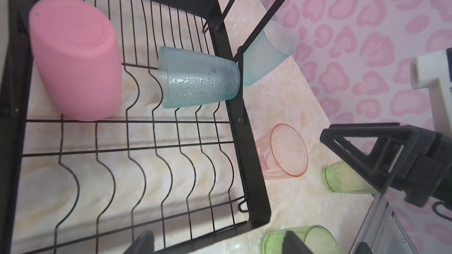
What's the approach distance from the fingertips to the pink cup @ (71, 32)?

~112 millimetres

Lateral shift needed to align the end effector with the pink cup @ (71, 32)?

left: 118 millimetres

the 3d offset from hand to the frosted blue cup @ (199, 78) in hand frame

left: 20 millimetres, then up: 43 millimetres, then forward: 192 millimetres

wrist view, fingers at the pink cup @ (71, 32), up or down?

up

